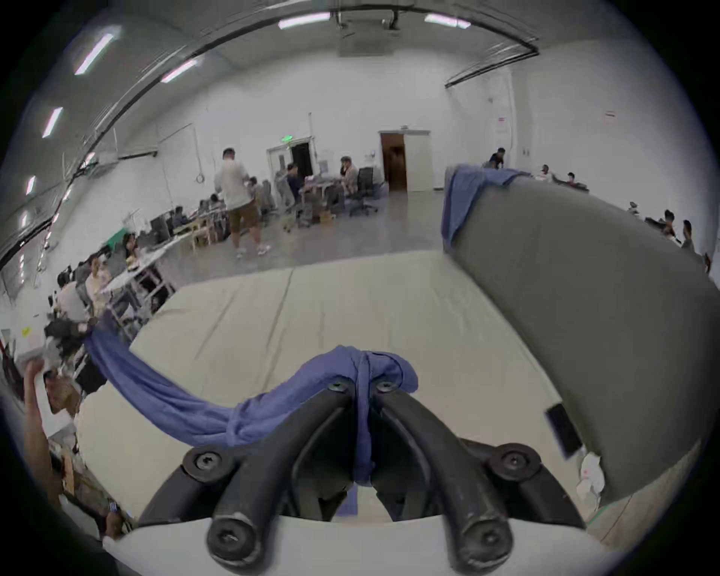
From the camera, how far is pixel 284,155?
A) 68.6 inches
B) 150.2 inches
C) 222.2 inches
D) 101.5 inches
C) 222.2 inches

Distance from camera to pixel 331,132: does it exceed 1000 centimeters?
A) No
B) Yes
A) No

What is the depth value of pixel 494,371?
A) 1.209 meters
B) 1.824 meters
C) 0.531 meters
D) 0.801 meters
C) 0.531 meters

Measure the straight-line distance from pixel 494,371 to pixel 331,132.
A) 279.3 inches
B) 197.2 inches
A) 279.3 inches

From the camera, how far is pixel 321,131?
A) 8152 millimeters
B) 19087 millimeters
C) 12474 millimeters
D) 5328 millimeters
D) 5328 millimeters

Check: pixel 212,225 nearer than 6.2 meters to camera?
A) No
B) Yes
B) Yes

